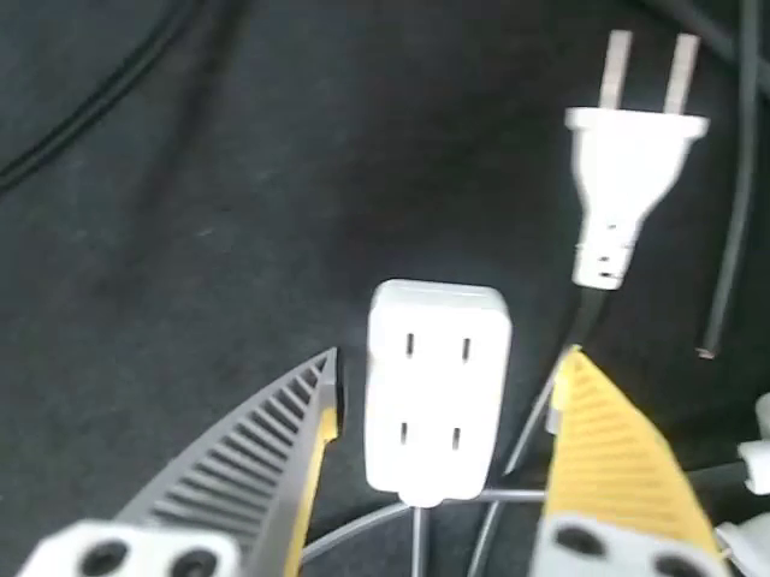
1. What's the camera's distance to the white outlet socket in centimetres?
12.1 centimetres
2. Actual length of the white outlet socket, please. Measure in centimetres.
5.4 centimetres
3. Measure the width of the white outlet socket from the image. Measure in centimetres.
3.0 centimetres
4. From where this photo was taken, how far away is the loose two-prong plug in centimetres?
11.2 centimetres
